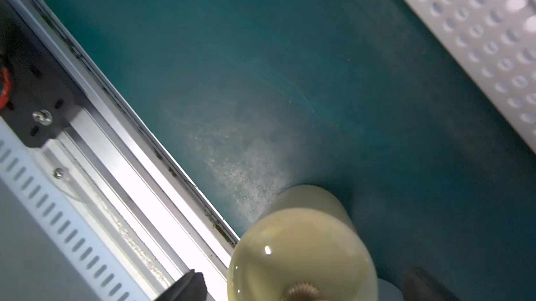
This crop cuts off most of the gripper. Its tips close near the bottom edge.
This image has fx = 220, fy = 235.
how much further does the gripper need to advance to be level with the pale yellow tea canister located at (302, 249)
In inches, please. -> 0.6 in
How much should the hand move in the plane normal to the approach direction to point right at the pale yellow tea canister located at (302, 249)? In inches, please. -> 0.0 in to the right; 0.2 in up
